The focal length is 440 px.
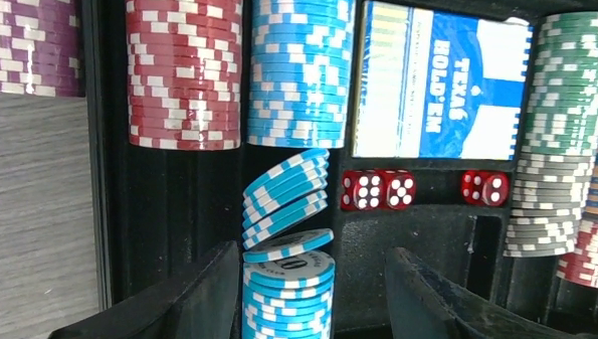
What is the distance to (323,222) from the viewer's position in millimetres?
195

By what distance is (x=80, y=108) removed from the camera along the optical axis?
181 mm

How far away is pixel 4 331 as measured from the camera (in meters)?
0.185

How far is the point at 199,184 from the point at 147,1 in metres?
0.077

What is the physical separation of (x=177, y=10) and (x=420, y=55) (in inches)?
4.15

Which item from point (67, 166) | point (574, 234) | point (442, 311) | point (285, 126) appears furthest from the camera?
point (574, 234)

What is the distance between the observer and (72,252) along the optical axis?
188 millimetres

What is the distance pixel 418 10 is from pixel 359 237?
111mm

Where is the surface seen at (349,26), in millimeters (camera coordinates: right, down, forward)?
(19, -53, 165)

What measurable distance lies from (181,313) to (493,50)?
0.186 m

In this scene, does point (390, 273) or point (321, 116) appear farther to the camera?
point (321, 116)

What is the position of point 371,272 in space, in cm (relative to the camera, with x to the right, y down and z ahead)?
(3.9, 5.5, 22.8)

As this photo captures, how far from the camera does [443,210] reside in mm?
223

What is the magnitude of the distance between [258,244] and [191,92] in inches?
2.69

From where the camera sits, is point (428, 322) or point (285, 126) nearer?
point (428, 322)

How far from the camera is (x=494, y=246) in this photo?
0.762 ft

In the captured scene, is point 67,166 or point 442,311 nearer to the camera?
point 442,311

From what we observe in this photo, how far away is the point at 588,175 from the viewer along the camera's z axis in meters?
0.213

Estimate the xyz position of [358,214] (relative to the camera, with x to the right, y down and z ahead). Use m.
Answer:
(0.028, 0.021, 0.201)

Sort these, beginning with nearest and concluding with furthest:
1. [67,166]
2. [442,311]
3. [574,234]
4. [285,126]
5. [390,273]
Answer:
[442,311]
[390,273]
[285,126]
[67,166]
[574,234]

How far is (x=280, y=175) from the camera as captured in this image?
0.166 metres

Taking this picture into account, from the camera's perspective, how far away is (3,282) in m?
0.182

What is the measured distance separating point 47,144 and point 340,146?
118mm
